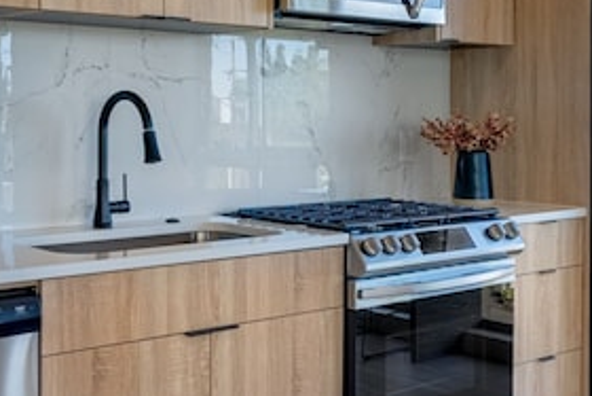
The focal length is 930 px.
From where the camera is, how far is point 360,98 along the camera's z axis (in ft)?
12.0

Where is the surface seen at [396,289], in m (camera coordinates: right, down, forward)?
(0.30, 0.27, 2.79)

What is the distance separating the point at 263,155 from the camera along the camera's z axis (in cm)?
332

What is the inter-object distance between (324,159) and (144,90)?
2.79ft

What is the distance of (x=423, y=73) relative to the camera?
3.88 m

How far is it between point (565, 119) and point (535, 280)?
656 millimetres

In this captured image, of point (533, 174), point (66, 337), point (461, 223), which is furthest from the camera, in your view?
point (533, 174)

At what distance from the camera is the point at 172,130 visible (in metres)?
3.03

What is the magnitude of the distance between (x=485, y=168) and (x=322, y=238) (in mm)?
1228

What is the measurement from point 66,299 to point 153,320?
25cm

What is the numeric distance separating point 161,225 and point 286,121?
2.41 ft

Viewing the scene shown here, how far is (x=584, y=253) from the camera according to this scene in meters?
3.53

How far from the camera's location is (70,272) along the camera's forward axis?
6.81 feet

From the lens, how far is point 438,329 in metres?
2.95

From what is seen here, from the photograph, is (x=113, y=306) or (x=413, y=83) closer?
(x=113, y=306)

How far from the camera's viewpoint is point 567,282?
3.48m

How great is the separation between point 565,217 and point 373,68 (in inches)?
36.3

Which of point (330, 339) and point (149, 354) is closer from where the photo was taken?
point (149, 354)

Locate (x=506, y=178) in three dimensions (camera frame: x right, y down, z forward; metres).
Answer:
(0.85, -0.08, 3.82)

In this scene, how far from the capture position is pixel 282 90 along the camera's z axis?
3.36m

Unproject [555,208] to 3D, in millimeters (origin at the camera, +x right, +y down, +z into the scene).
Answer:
(961, 38, 3511)

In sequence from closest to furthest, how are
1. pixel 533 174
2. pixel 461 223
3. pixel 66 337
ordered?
pixel 66 337
pixel 461 223
pixel 533 174

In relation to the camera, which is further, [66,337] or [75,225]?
[75,225]
